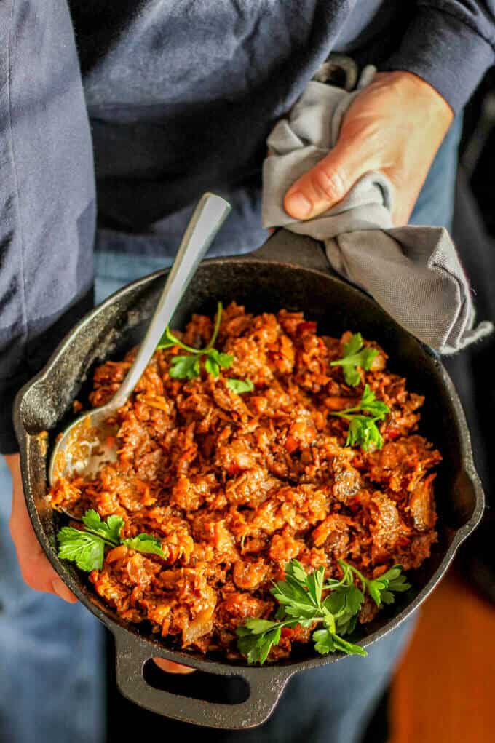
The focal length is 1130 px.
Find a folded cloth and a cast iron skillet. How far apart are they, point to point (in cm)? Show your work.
Folded cloth: at (369, 228), depth ~ 70.8 cm
Cast iron skillet: at (255, 289), depth ~ 73.6 cm
Difference in the image plane ~ 8.0 cm
Depth difference = 73.6 - 70.8 = 2.8 cm
Total distance = sqrt(difference in the image plane**2 + depth difference**2) = sqrt(8.0**2 + 2.8**2) = 8.5 cm
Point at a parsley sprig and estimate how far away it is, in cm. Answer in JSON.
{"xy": [317, 608], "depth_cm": 61.8}
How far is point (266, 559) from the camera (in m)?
0.648
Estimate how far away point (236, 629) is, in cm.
63.2
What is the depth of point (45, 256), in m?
0.672
